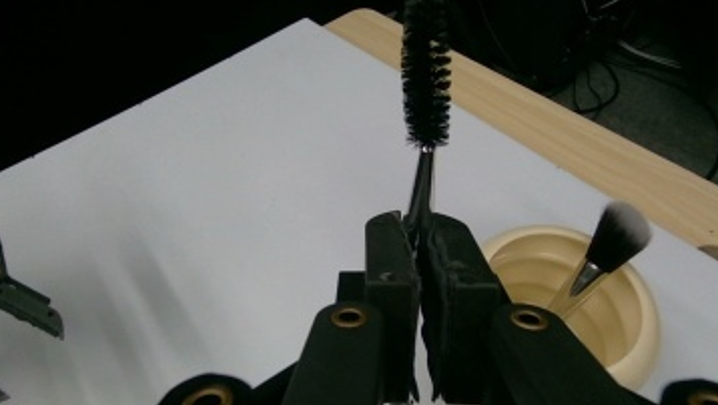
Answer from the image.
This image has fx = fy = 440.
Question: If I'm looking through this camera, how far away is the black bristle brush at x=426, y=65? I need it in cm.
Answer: 9.0 centimeters

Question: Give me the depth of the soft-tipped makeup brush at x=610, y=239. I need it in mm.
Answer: 214 millimeters

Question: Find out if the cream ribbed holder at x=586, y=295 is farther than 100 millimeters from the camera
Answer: yes

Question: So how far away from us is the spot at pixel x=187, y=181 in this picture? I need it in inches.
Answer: 17.3 inches

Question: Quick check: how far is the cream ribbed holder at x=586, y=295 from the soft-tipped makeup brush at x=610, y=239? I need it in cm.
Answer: 3.4 centimeters

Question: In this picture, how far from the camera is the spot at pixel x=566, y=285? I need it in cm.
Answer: 23.1 centimeters

